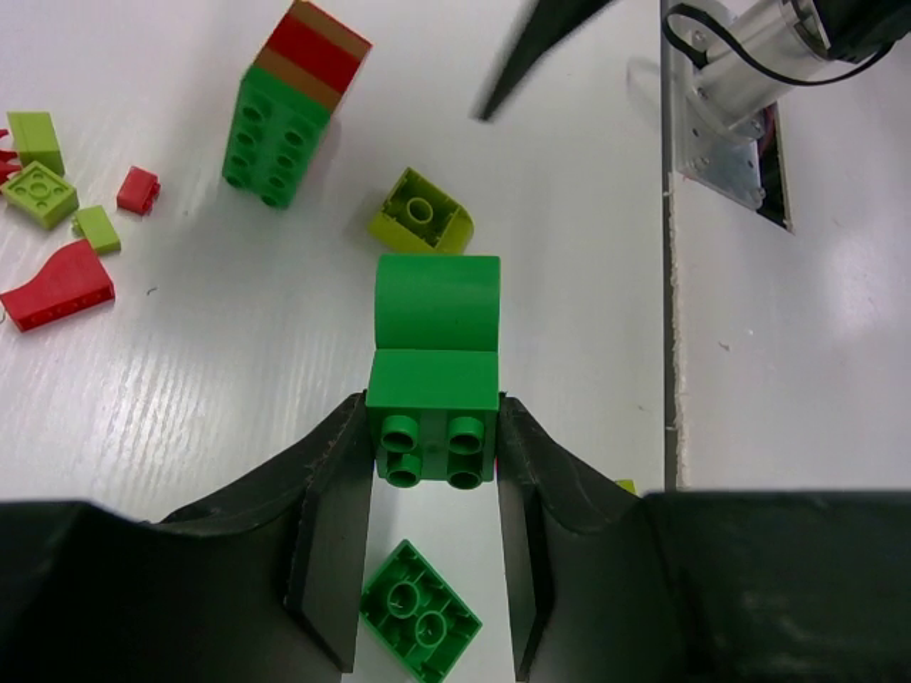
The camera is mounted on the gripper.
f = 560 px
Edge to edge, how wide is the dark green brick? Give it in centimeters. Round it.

Approx. 3 centimetres

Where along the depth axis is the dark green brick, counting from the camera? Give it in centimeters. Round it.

Approx. 14 centimetres

